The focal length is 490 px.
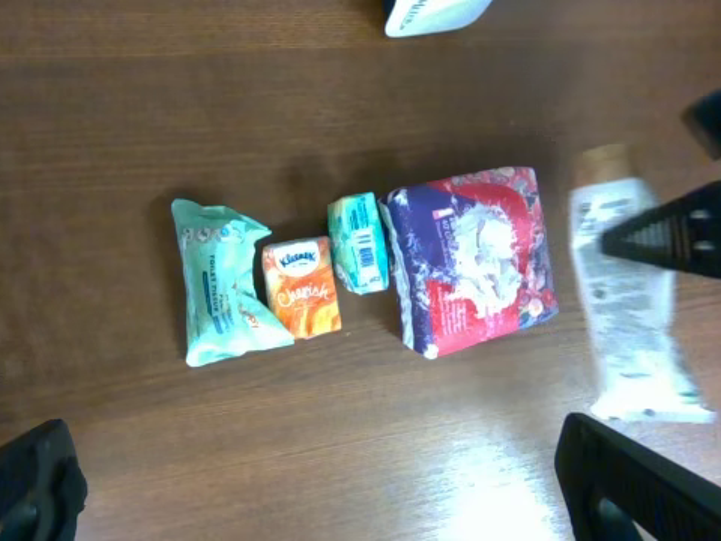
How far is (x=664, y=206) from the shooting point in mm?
356

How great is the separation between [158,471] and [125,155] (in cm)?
25.1

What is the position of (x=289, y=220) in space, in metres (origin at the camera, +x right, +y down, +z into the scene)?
(-0.060, -0.042, 0.401)

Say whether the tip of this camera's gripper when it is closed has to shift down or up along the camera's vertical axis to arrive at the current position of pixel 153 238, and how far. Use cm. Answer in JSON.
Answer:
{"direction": "up", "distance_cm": 5.9}

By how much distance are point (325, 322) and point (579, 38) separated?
36.2 centimetres

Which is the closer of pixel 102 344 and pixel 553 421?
pixel 102 344

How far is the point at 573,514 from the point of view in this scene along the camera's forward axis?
94 mm

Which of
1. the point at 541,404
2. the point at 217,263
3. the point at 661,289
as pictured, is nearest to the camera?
the point at 217,263

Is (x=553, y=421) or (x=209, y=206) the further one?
(x=553, y=421)

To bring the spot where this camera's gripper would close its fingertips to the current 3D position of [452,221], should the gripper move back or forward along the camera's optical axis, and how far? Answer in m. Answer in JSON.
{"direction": "forward", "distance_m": 0.281}

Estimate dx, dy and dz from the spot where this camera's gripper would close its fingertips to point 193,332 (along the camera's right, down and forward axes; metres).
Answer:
(-0.117, 0.013, 0.261)

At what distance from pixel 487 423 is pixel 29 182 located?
1.423ft

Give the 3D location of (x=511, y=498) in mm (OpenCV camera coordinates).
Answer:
(141, 214, 468)

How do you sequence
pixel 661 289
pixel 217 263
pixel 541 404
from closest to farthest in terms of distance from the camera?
pixel 217 263
pixel 661 289
pixel 541 404

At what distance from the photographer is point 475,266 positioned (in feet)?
1.243

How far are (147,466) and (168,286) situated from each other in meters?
0.145

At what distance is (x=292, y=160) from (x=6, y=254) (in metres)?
0.229

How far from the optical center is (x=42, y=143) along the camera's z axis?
346mm

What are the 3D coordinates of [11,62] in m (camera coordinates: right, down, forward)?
(-0.259, -0.155, 0.338)

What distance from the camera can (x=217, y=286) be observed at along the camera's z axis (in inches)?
13.40

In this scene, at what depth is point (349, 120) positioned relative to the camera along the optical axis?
0.414 metres

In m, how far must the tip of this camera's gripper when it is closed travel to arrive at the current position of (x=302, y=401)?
0.325

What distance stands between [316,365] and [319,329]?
0.043m

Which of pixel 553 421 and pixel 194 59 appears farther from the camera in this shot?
pixel 553 421

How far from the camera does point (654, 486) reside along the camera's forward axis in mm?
73

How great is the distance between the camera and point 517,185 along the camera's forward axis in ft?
1.305

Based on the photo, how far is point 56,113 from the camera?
1.142 ft
